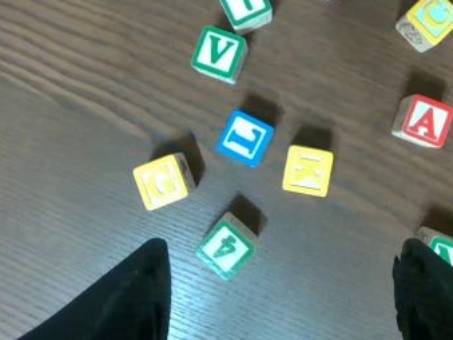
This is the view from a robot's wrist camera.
Please check if the yellow cube near 305,178's width goes beyond 3 inches.
a) Yes b) No
b) No
